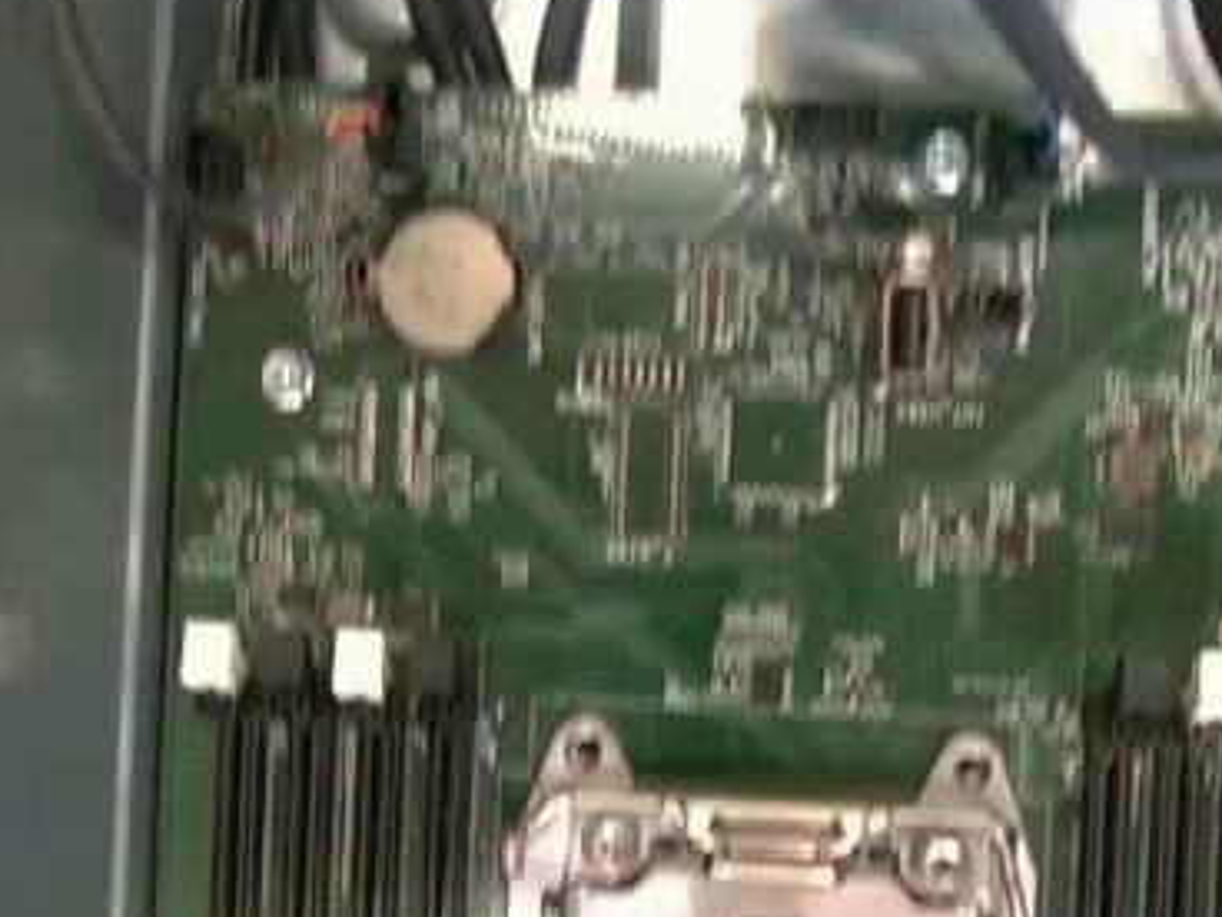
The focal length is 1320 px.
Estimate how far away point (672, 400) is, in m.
0.19
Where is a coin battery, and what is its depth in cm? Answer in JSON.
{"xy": [449, 280], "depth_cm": 18.7}
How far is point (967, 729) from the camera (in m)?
0.19
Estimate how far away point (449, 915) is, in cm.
19.0
